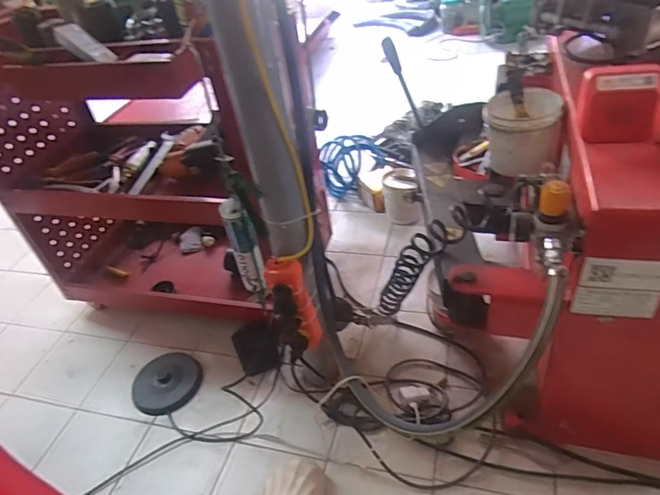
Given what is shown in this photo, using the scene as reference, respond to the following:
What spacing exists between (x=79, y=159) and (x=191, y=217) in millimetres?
412

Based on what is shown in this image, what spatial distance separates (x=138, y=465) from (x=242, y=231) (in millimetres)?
565

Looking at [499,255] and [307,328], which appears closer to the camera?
[307,328]

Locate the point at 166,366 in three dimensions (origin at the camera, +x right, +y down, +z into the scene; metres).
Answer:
(-0.400, 0.292, 1.167)

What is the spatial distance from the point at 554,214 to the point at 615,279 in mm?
117

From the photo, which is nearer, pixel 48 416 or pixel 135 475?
pixel 135 475

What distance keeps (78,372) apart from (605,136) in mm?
1292

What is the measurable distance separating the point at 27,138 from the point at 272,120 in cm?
98.6

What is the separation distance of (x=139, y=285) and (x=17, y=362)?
38.4 centimetres

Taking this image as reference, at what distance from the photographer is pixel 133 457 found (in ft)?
3.411

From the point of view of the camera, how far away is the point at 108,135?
1572 millimetres

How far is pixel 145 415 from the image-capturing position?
109.3 centimetres

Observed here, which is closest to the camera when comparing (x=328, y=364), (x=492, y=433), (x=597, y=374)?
(x=597, y=374)

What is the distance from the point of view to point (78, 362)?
50.79 inches

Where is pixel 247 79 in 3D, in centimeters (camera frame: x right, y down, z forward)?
(-11.6, -23.7, 67.6)

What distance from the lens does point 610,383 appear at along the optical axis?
814mm

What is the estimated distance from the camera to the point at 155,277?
1.510m

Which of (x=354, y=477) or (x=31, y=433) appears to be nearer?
(x=354, y=477)

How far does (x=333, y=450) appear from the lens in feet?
3.152

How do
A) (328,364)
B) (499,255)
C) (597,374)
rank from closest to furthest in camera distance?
(597,374) → (328,364) → (499,255)

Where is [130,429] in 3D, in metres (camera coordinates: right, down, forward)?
(-0.453, 0.413, 1.084)

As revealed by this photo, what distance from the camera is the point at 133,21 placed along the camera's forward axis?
106.3cm

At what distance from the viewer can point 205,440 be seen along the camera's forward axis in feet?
3.389
